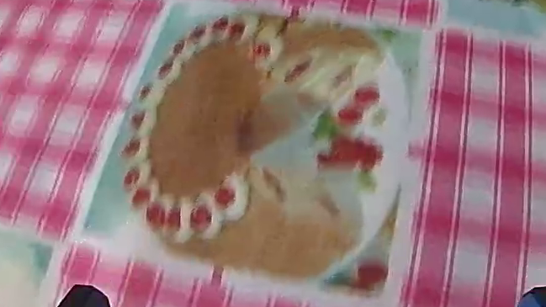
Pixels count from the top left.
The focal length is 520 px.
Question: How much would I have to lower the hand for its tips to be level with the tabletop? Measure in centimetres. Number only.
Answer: 3.6

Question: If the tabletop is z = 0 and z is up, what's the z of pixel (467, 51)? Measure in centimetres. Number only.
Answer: 0.0

